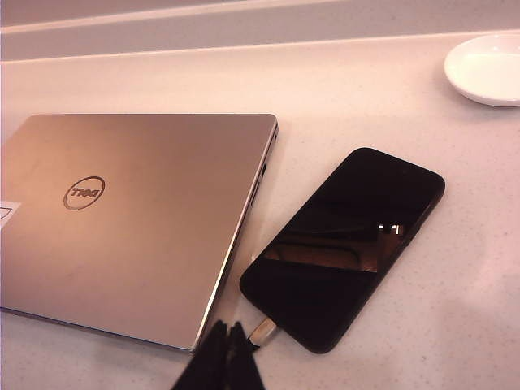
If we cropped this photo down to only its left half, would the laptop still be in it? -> yes
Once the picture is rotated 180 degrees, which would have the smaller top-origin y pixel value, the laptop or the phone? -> the phone
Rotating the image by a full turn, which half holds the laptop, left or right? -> left
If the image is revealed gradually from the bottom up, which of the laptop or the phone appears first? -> the phone
